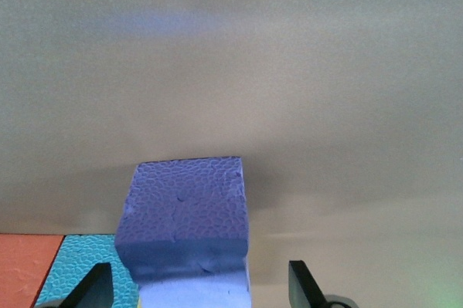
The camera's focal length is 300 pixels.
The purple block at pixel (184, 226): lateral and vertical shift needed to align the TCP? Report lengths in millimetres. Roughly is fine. Left: 5 millimetres; up: 33 millimetres.
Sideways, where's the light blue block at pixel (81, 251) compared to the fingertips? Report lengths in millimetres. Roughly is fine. Left: 81 millimetres.
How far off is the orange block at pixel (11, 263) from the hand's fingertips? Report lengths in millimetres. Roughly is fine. 125 millimetres.
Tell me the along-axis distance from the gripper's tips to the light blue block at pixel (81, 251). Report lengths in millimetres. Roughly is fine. 32 millimetres.
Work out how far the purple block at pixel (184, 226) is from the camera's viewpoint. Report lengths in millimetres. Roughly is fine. 128 millimetres.
